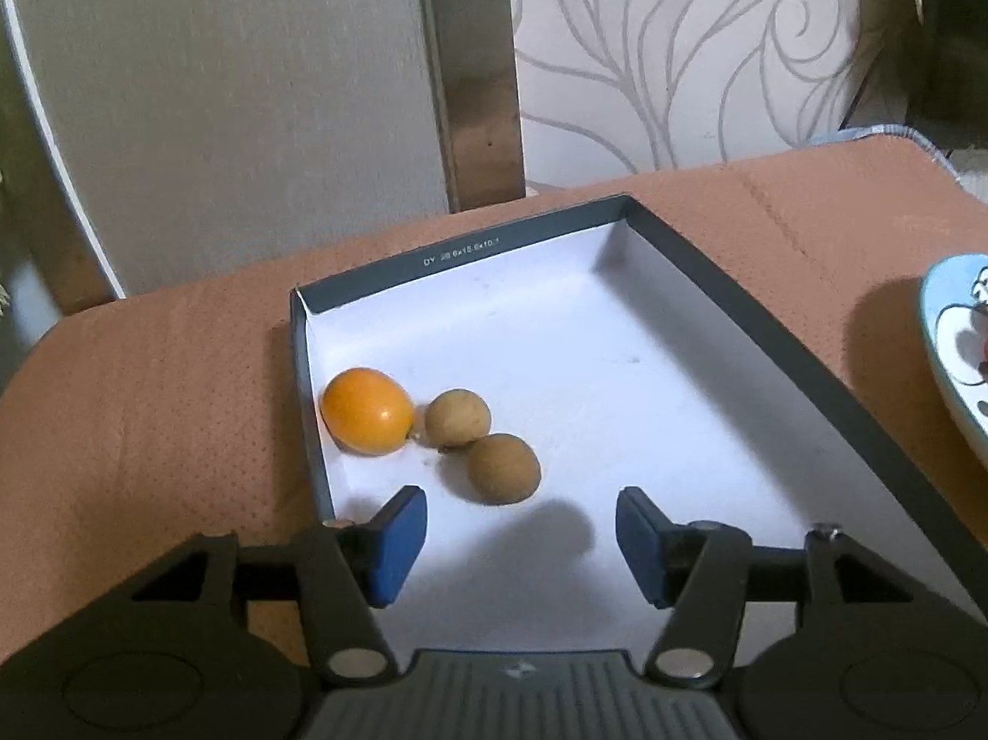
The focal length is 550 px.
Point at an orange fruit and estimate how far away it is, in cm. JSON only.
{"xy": [366, 408], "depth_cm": 19.6}
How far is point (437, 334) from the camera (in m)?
0.260
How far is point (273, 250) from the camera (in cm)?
38.1
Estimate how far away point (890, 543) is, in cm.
14.9
